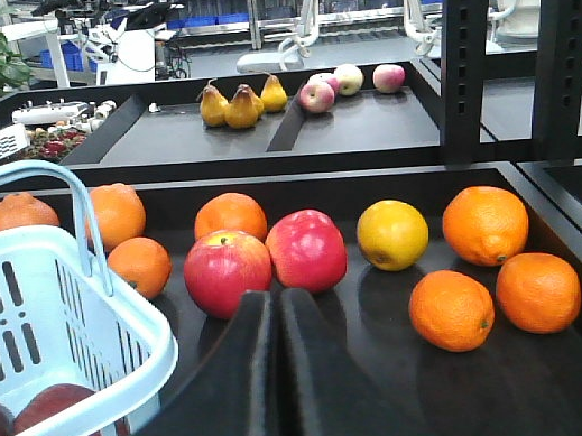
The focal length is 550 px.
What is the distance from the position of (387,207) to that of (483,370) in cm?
21.6

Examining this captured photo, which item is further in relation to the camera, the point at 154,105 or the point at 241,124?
the point at 154,105

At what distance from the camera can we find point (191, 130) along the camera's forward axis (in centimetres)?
133.4

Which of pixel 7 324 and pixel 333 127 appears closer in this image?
pixel 7 324

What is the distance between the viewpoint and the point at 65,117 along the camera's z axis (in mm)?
1417

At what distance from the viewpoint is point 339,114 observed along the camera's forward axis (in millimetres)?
1335

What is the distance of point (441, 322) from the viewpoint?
513mm

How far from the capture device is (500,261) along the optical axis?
63.9cm

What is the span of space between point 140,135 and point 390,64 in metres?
0.682

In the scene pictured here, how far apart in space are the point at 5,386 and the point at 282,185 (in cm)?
42.8

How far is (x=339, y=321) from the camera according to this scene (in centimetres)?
59.7

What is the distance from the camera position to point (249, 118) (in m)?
1.281

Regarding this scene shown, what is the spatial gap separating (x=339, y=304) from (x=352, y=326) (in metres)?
0.043

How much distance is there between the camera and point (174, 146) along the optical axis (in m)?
1.228

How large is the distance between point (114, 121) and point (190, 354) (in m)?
0.921

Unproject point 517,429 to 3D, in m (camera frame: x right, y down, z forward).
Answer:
(0.177, 0.165, 0.452)

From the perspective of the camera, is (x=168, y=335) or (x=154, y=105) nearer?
(x=168, y=335)

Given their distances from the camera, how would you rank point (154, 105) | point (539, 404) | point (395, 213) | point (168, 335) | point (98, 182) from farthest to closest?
point (154, 105) → point (98, 182) → point (395, 213) → point (539, 404) → point (168, 335)

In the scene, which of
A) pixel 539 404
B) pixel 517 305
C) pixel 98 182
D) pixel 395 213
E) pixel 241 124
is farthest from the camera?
pixel 241 124

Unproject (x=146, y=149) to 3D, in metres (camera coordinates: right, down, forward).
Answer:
(-0.319, -0.152, 1.222)

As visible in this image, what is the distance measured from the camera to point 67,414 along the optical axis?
0.292m

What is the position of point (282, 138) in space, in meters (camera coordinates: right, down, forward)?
(-0.017, -0.163, 1.133)

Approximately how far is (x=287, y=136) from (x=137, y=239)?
22.31 inches
